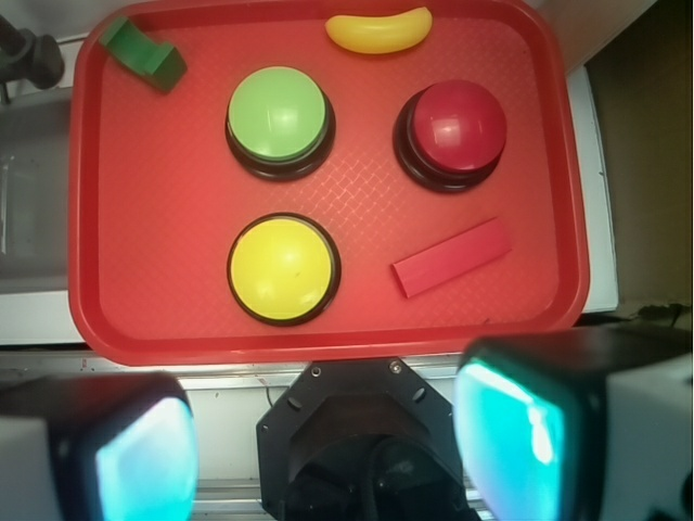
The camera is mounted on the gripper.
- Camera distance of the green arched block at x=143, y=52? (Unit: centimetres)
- 26.7 centimetres
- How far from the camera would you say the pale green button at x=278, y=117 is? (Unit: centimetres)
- 25.1 centimetres
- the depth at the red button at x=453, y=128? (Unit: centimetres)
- 24.9 centimetres
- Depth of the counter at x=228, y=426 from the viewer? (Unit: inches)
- 10.9 inches
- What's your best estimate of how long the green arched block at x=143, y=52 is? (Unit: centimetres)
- 6.8 centimetres
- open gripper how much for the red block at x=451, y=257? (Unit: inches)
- 1.2 inches
